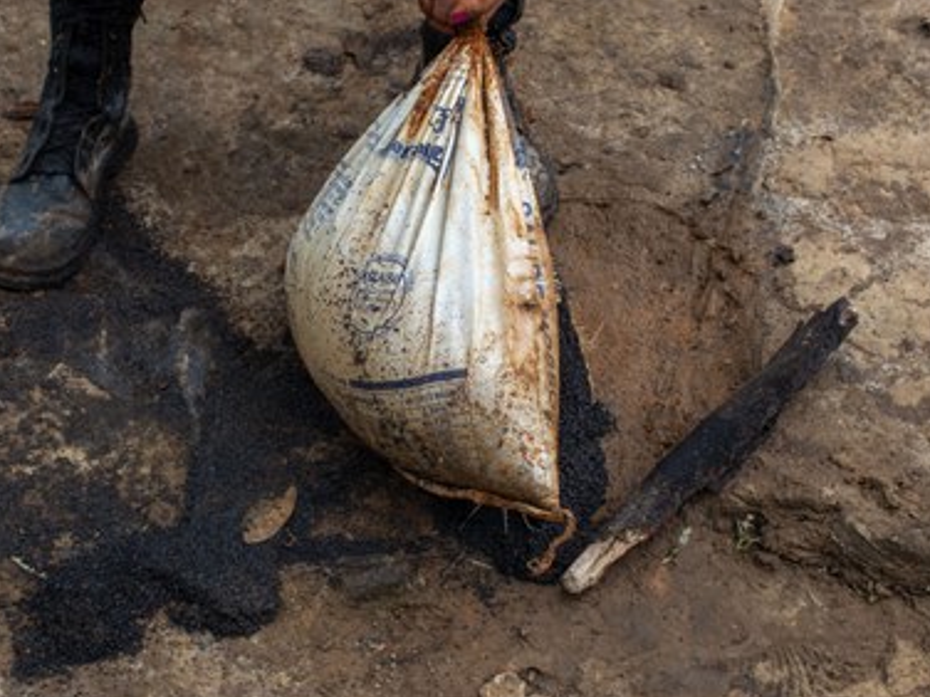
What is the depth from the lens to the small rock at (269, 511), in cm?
238.9
